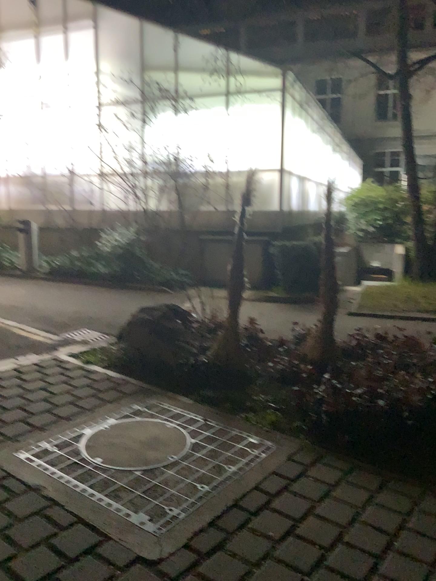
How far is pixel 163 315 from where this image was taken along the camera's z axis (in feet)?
14.9

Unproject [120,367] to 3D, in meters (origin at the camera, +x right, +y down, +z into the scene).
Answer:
(-0.85, 0.74, 4.27)

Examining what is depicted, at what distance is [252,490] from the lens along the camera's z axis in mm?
2596

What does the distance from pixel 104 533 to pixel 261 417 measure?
1566mm

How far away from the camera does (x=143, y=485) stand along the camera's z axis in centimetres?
257

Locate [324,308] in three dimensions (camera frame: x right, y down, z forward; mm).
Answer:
(969, 221, 4355)

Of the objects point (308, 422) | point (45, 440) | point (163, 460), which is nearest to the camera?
point (163, 460)

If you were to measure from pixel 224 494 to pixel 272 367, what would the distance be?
1.79 m

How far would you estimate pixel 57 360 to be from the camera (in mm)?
4422

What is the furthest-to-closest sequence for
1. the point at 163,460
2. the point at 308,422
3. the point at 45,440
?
the point at 308,422, the point at 45,440, the point at 163,460

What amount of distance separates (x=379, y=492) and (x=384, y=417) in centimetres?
80

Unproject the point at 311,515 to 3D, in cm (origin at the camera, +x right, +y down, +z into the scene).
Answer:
(47, 115, 240)

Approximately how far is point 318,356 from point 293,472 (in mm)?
1668

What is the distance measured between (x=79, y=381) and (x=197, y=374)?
988 millimetres

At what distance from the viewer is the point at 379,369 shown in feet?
10.9

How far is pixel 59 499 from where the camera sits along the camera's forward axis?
2.42 metres

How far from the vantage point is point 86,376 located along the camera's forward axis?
412 centimetres

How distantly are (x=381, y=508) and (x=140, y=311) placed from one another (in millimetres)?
2822

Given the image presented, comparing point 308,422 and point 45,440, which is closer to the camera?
point 45,440

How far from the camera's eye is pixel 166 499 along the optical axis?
2.46m

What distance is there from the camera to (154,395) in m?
3.83
